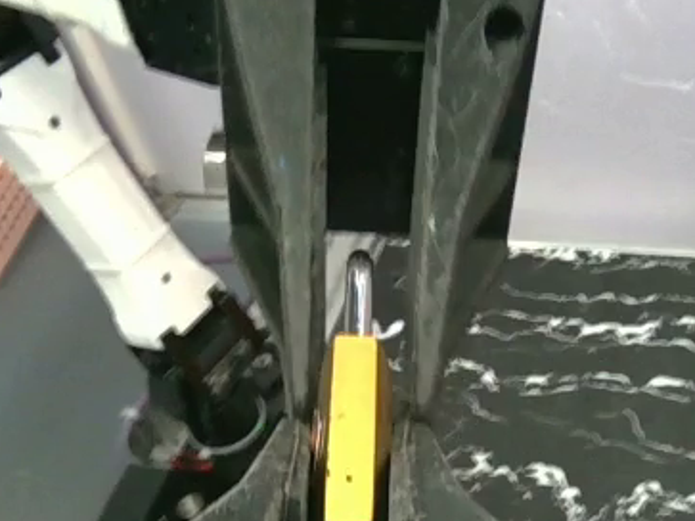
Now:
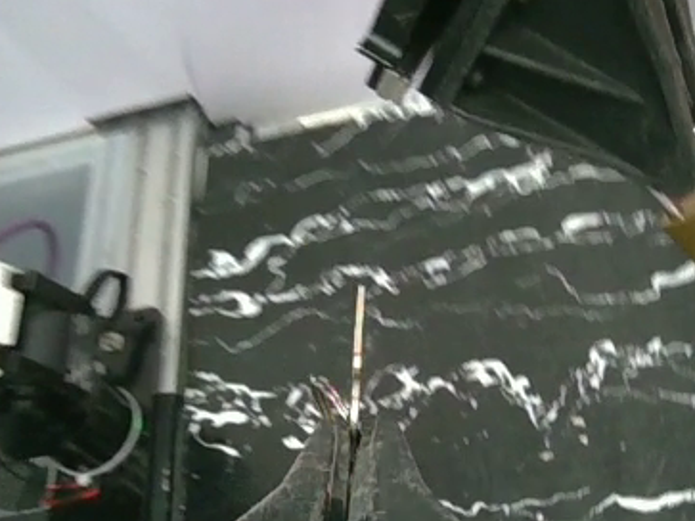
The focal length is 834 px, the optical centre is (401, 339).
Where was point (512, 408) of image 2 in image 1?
[555, 510]
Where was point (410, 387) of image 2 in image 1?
[480, 467]
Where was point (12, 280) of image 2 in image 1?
[212, 292]
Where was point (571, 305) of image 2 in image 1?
[636, 444]
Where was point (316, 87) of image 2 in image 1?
hidden
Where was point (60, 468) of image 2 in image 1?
[191, 439]
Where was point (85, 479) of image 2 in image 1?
[205, 454]
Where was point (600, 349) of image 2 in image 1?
[647, 486]
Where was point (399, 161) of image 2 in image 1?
[535, 293]
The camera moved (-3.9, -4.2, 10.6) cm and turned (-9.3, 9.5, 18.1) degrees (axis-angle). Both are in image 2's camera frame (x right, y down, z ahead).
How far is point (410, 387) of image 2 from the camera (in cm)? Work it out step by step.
In image 1: (480, 467)
Lens distortion: small
With the camera's turn undone = (480, 467) rotated by (9.3, -9.5, -18.1) degrees = (357, 324)
Shift in y = 324 - 387 = -63 px
Pixels from centre = 324 - 339 = -15 px
Depth = (focal length * move down - pixels from centre * move ahead) / shift = (834 * (-4.2) - (-15) * 10.6) / (-63) = (-3502.8 - (-159)) / (-63) = -3343.8 / (-63) = 53.1 cm
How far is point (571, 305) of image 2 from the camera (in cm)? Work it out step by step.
In image 1: (636, 444)
Lens distortion: small
With the camera's turn undone = (636, 444) rotated by (9.3, -9.5, -18.1) degrees = (493, 255)
Shift in x = 493 - 571 = -78 px
Pixels from centre = 493 - 401 = 92 px
Depth = (focal length * move right - pixels from centre * move ahead) / shift = (834 * (-3.9) - 92 * 10.6) / (-78) = (-3252.6 - 975.2) / (-78) = -4227.8 / (-78) = 54.2 cm
